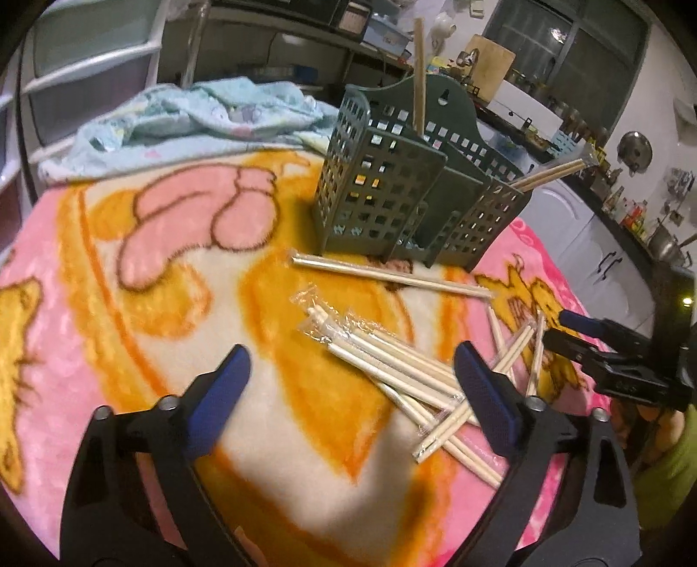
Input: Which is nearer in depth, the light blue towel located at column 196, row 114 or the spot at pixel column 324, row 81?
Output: Of the light blue towel located at column 196, row 114 and the spot at pixel column 324, row 81, the lower depth value goes to the light blue towel located at column 196, row 114.
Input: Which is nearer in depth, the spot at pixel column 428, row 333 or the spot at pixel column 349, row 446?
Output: Of the spot at pixel column 428, row 333 and the spot at pixel column 349, row 446, the lower depth value goes to the spot at pixel column 349, row 446.
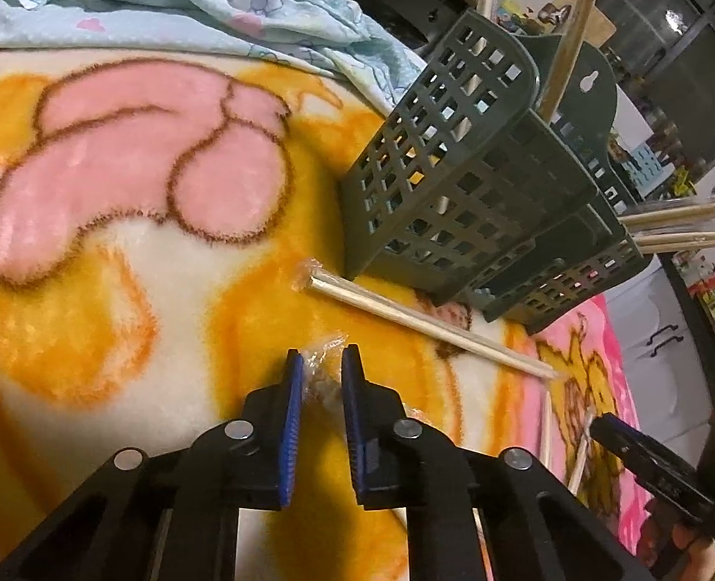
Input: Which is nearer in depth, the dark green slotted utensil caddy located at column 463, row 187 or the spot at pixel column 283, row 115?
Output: Of the dark green slotted utensil caddy located at column 463, row 187 and the spot at pixel column 283, row 115, the lower depth value goes to the dark green slotted utensil caddy located at column 463, row 187.
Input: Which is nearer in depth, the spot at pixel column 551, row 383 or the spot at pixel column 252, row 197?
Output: Of the spot at pixel column 551, row 383 and the spot at pixel column 252, row 197, the lower depth value goes to the spot at pixel column 252, row 197.
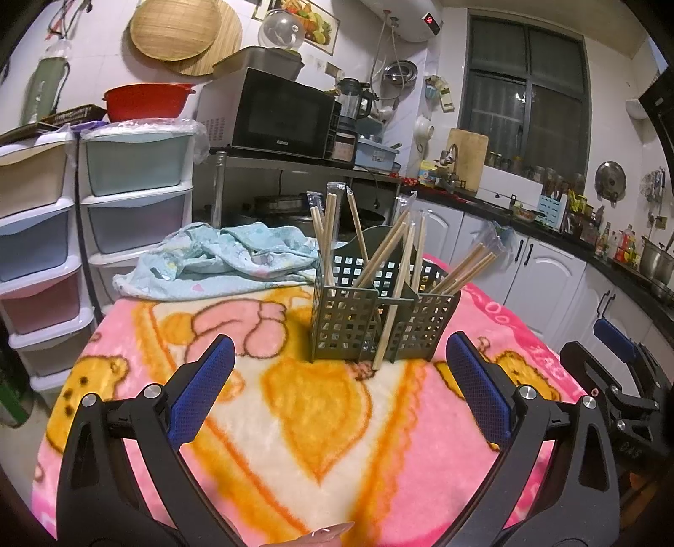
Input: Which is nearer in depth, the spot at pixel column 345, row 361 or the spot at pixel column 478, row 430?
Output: Of the spot at pixel column 345, row 361 and the spot at pixel column 478, row 430, the lower depth value goes to the spot at pixel column 478, row 430.
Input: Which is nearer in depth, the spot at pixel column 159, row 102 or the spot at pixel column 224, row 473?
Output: Of the spot at pixel column 159, row 102 and the spot at pixel column 224, row 473, the lower depth value goes to the spot at pixel column 224, row 473.
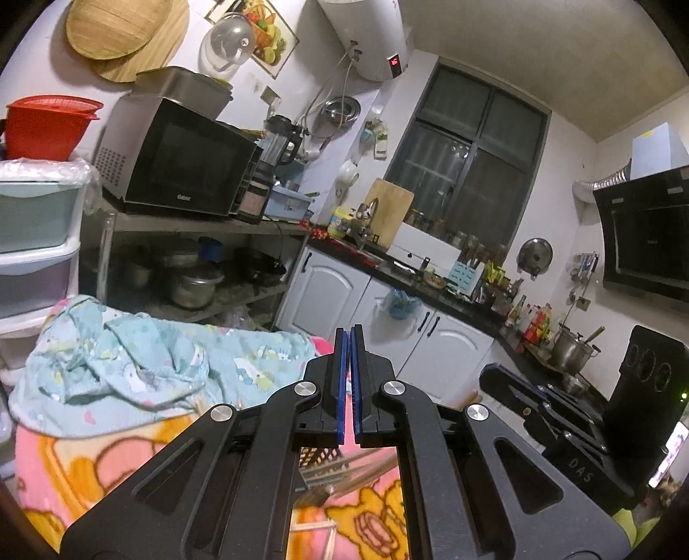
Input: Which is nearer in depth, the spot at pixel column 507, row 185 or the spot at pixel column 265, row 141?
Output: Of the spot at pixel column 507, row 185 and the spot at pixel column 265, row 141, the lower depth value goes to the spot at pixel column 265, row 141.
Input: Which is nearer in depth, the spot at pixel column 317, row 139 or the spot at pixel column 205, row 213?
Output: Of the spot at pixel column 317, row 139 and the spot at pixel column 205, row 213, the lower depth value goes to the spot at pixel column 205, row 213.
